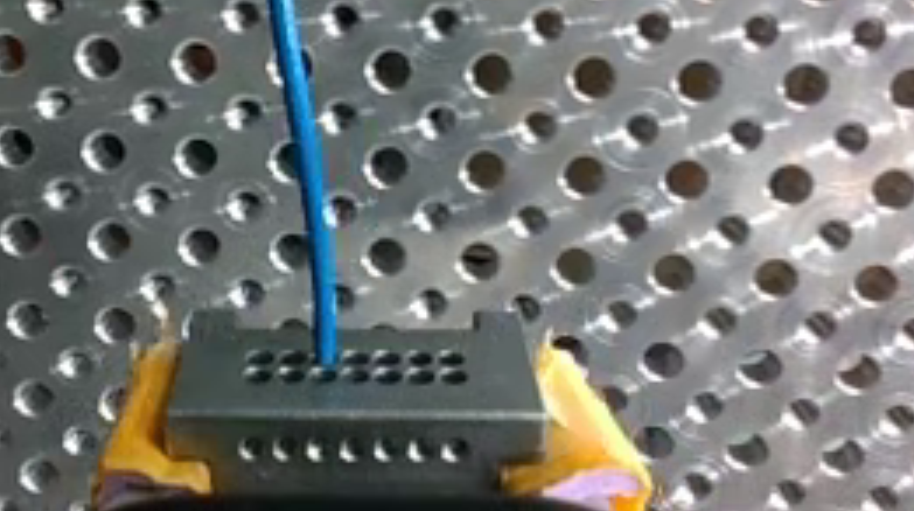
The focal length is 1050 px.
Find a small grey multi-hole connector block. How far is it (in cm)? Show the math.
Pixel: (411, 421)
Edge pixels: (173, 402), (541, 402)
Size in pixels = 541 - 173 = 368 px
Real size ≈ 4.0 cm
Depth = focal length * real size / size in pixels = 1050 * 4.0 / 368 = 11.4 cm
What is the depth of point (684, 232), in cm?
21.8
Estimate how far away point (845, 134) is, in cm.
21.2
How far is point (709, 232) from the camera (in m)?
0.218
